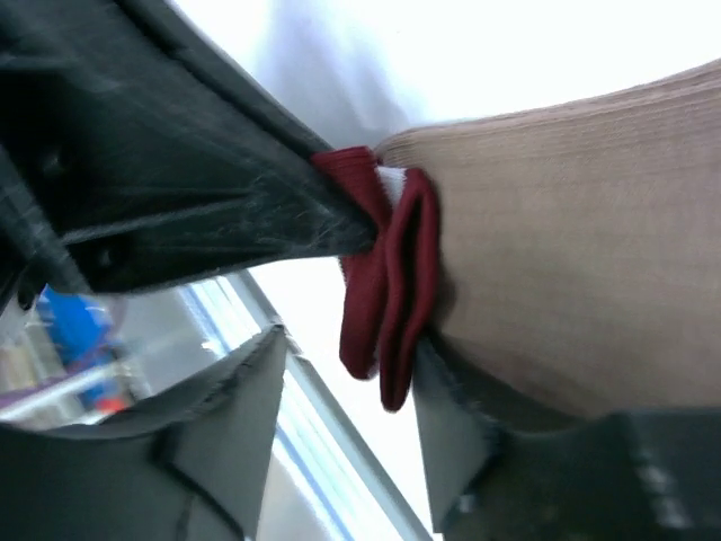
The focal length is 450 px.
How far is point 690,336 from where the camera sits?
0.269 ft

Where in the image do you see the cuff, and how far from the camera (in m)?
[389, 282], 0.130 m

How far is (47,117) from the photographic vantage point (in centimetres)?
8.9

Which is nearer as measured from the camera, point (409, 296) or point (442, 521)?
point (442, 521)

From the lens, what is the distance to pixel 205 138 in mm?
100

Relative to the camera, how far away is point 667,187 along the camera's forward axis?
75mm

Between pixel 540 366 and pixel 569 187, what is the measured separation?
0.150ft

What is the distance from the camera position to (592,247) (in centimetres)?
8.9

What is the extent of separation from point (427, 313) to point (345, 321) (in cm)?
3.2

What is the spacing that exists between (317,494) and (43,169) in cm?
24.5

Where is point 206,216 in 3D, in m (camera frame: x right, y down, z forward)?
(-0.040, -0.015, 0.114)

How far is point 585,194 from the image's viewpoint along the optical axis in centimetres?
8.6

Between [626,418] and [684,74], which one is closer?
[626,418]

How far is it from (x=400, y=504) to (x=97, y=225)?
169 mm

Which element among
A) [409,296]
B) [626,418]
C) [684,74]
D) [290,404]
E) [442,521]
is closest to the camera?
[626,418]

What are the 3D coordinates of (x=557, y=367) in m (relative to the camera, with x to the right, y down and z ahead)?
(0.047, 0.023, 0.106)

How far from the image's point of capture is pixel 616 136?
0.256 ft

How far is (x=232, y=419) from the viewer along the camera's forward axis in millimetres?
90
